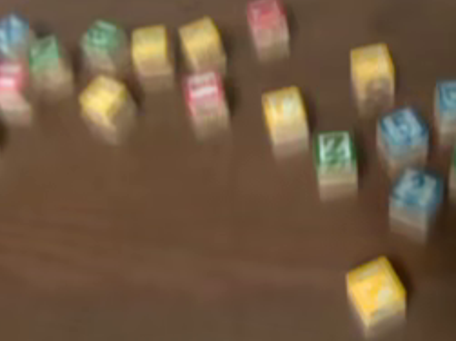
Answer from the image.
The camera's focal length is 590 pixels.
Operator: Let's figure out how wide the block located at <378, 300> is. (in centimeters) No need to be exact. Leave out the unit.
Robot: 3
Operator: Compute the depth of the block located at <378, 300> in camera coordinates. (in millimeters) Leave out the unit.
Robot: 379
